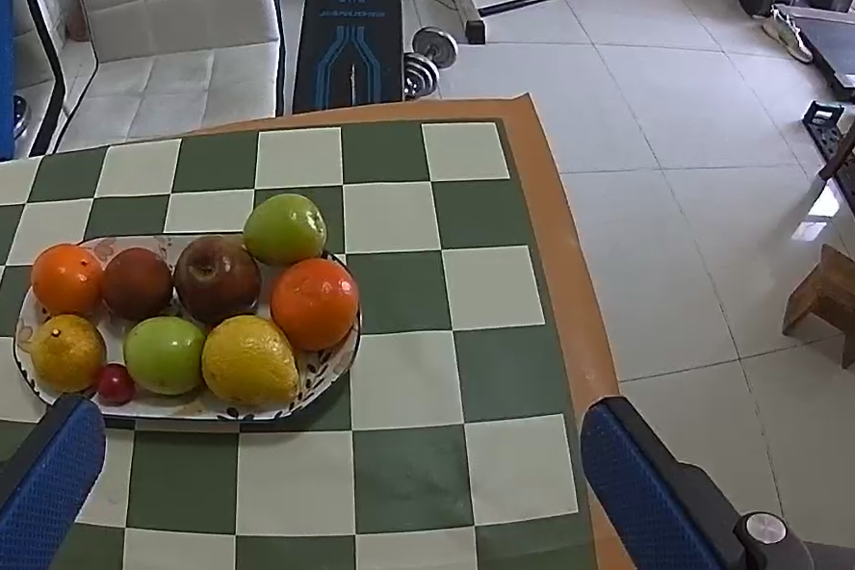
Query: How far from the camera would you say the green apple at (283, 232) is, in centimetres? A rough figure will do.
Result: The camera is separated from the green apple at (283, 232) by 42 cm.
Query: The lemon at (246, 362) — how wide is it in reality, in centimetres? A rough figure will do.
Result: The lemon at (246, 362) has a width of 6 cm.
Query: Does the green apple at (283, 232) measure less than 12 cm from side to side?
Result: Yes
